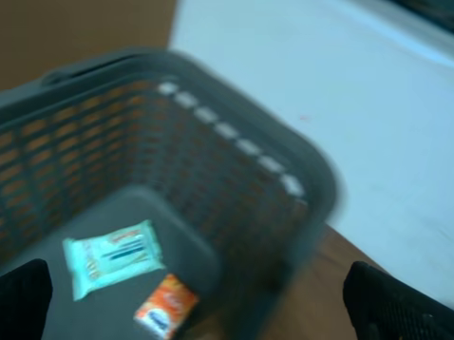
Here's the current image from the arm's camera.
<question>How do I reposition the tool tip sideways and up or down so it's aimed at the small orange packet at pixel [162, 312]?</question>
<answer>1.7 inches to the left / 10.8 inches down.</answer>
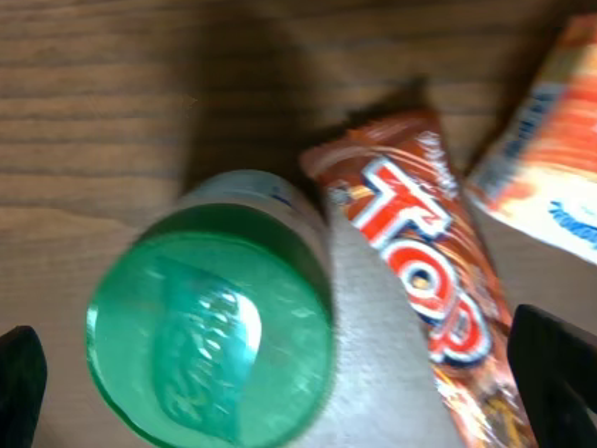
<question>How do I reposition the tool tip sideways and up or down so it's aimed at the packet at pixel [586, 172]?</question>
<answer>4.0 inches to the right / 0.6 inches up.</answer>
